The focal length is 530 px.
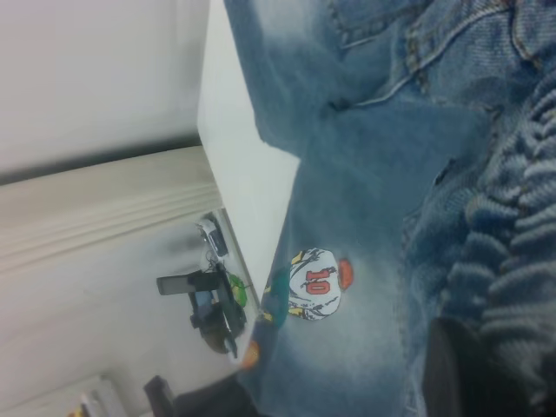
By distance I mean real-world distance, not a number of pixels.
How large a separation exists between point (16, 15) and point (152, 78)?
27.1 cm

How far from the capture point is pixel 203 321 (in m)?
2.60

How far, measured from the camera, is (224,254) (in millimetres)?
1911

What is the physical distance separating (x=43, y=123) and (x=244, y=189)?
0.36 meters

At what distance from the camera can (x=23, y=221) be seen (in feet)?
3.29

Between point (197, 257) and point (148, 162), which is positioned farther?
point (197, 257)

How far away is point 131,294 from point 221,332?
2.567ft

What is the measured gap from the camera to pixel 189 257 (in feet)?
8.85

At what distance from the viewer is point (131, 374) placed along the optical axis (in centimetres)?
316.6

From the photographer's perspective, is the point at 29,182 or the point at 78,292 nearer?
the point at 29,182

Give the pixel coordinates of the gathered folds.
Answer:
(512, 252)

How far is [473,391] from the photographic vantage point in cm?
9.2

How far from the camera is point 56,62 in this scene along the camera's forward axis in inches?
29.48

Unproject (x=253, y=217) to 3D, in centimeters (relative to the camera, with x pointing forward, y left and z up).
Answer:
(83.2, 3.2, -0.7)

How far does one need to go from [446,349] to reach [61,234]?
1038 millimetres

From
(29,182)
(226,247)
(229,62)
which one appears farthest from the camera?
(226,247)

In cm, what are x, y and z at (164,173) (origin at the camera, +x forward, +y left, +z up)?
(110.0, 22.7, 8.2)

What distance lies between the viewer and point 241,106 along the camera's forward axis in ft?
2.31
